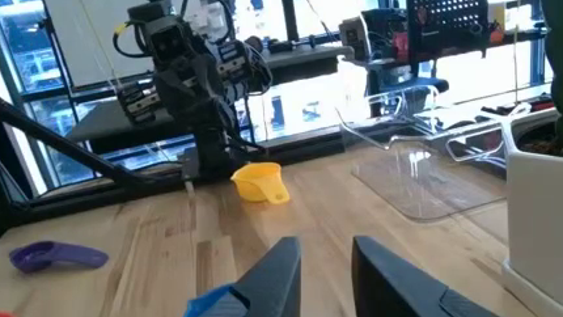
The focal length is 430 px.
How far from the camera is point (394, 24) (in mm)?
2677

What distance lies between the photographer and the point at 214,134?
28.79 inches

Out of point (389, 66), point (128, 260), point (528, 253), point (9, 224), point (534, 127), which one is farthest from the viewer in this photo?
point (389, 66)

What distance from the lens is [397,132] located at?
31.55 inches

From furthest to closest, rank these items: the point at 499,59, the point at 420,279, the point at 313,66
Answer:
the point at 499,59, the point at 313,66, the point at 420,279

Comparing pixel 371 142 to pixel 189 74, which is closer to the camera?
pixel 189 74

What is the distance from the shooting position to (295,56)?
117.7cm

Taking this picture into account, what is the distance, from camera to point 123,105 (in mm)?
562

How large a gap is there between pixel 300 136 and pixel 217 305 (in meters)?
0.781

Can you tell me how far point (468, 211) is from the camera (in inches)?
19.40

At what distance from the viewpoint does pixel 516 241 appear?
12.50 inches

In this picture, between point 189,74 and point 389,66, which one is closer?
point 189,74

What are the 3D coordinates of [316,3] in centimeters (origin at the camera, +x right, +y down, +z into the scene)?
(28.1, -124.1, 346.7)

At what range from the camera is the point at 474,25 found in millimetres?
2578

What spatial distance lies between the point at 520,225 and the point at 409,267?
0.883 feet

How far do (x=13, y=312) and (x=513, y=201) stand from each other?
0.506m

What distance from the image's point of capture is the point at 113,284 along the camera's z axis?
0.478 m

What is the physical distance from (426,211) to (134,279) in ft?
1.162

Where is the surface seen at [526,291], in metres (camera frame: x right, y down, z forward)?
(0.193, 0.104, 0.323)

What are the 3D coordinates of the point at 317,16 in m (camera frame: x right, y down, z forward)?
(0.294, -1.148, 3.498)

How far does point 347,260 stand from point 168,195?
0.389m

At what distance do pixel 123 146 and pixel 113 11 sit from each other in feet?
8.291

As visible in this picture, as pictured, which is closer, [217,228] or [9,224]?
[217,228]
